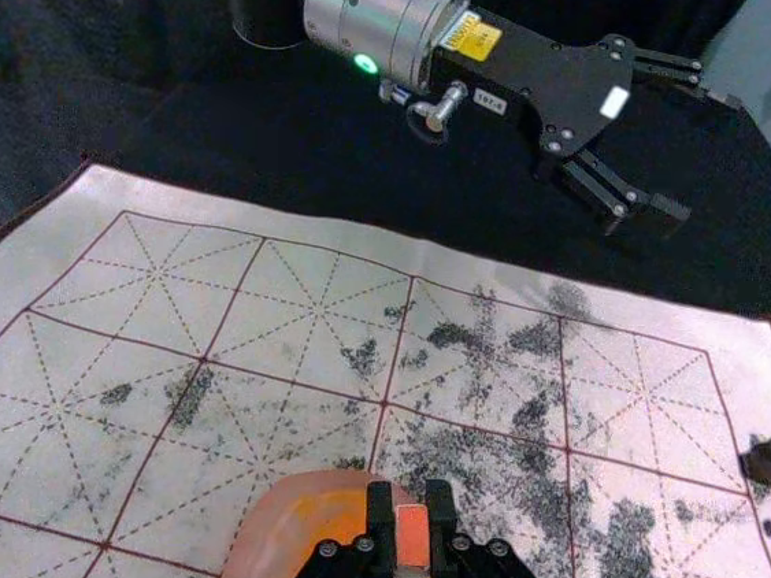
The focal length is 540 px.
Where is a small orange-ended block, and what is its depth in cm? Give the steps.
Pixel: (411, 517)
Edges: (412, 504), (412, 566)
Apparent size = 566 - 504 = 62 px
Physical size: about 1.7 cm
Distance from the camera = focal length * physical size / apparent size = 540 * 1.7 / 62 = 14.8 cm
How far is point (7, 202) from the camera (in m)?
0.957
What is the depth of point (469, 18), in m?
0.280
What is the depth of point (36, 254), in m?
0.316
